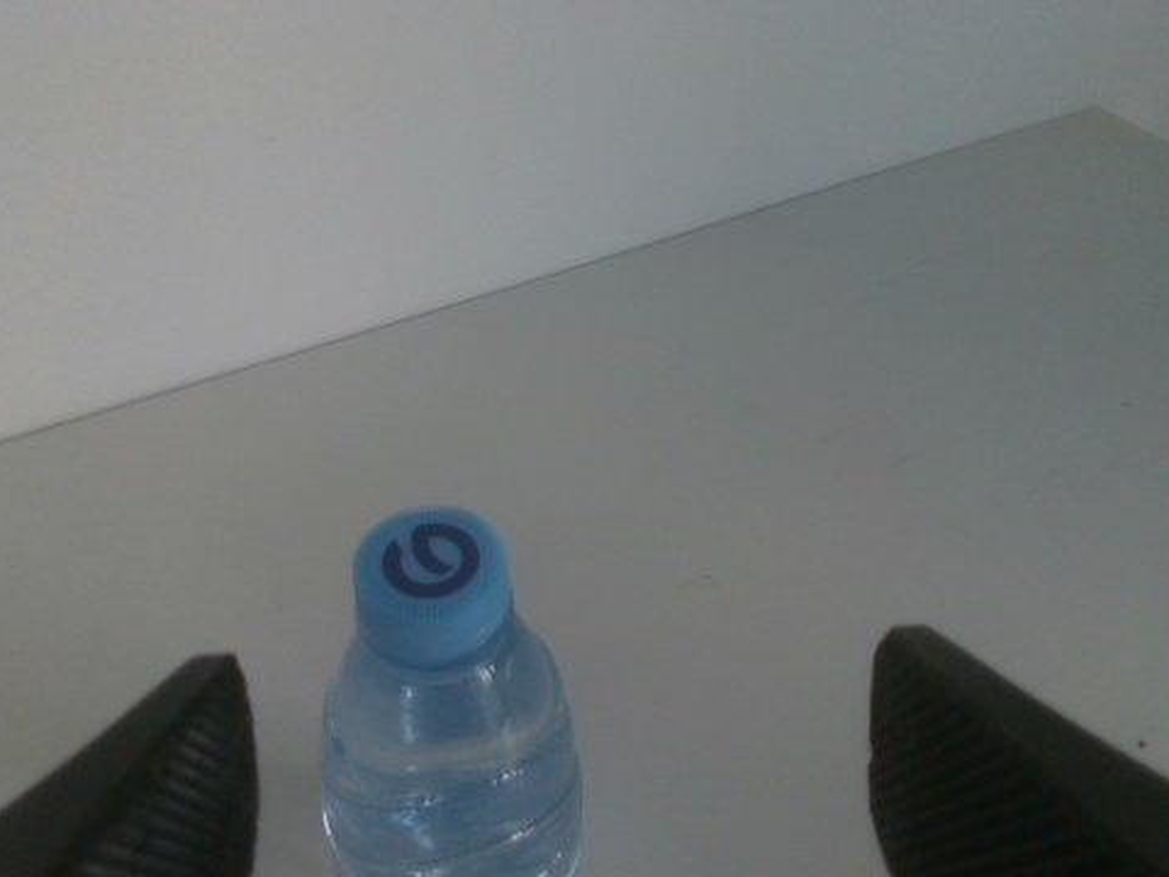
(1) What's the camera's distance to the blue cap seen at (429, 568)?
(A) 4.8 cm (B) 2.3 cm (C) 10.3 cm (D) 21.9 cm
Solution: D
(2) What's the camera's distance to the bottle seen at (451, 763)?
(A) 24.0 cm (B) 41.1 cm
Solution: A
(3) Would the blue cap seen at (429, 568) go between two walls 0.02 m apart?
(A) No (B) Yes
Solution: A
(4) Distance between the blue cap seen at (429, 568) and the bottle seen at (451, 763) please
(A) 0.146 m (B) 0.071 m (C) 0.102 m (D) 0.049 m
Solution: D
